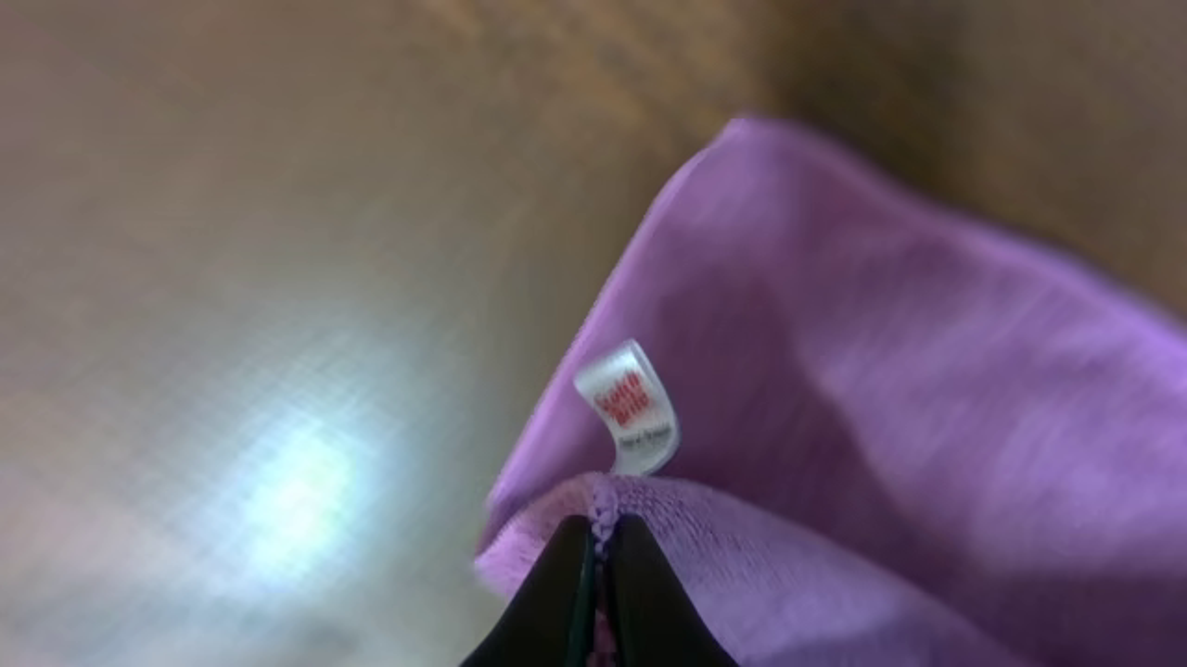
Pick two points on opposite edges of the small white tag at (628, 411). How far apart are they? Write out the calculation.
Physical size ≈ 2.0 cm
Endpoints: (605, 421), (666, 395)
Apparent size = sqrt((666 - 605)^2 + (421 - 395)^2) = 66 px
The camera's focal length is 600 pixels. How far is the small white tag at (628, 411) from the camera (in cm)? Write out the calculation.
Distance = focal length * physical size / apparent size = 600 * 2.0 / 66 = 18.2 cm
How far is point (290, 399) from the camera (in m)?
0.182
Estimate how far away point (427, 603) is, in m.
0.190
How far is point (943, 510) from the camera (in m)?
0.200
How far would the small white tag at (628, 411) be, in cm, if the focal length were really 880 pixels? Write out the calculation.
Distance = focal length * physical size / apparent size = 880 * 2.0 / 66 = 26.7 cm
